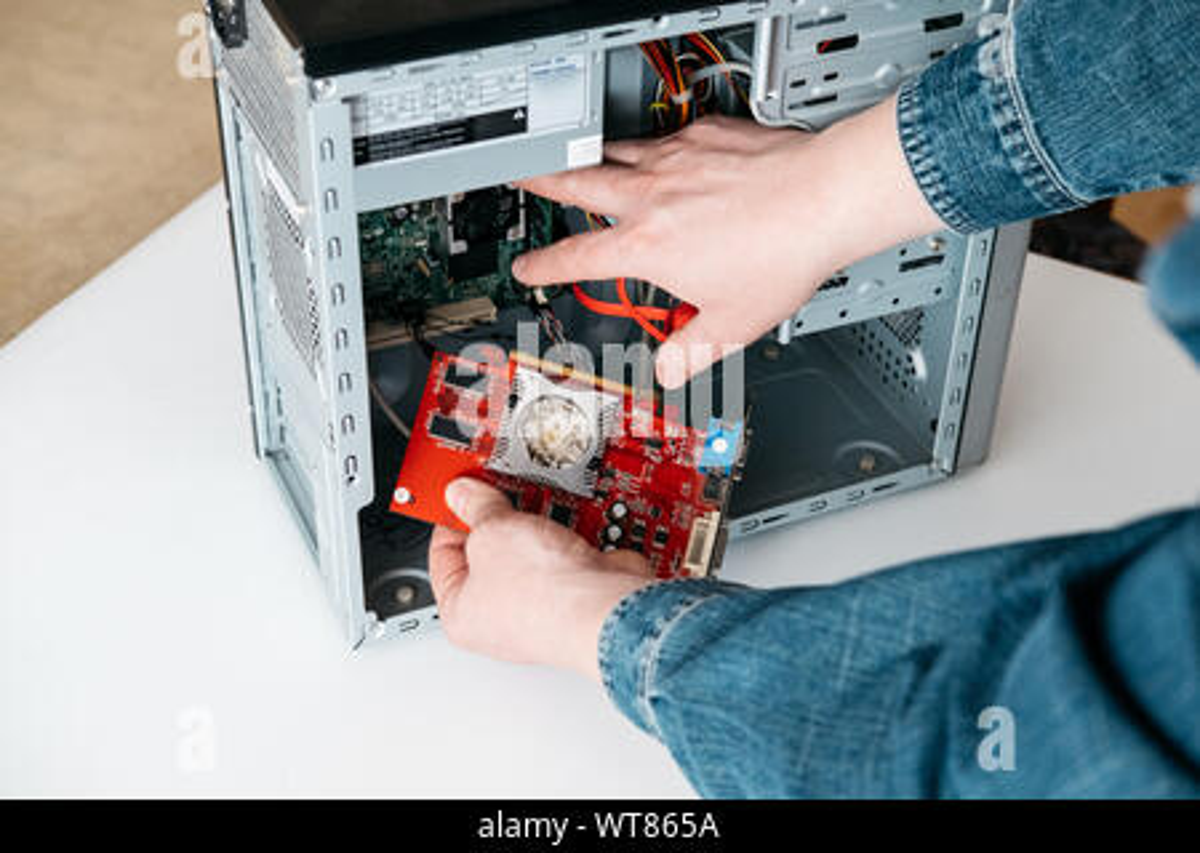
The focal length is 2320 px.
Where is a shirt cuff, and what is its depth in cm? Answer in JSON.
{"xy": [646, 641], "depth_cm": 112.4}
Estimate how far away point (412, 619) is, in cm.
135.7
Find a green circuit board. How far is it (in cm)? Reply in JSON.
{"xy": [449, 251], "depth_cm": 146.0}
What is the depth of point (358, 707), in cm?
131.9
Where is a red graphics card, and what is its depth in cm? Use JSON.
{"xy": [574, 459], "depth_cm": 135.9}
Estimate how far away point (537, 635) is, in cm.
125.6
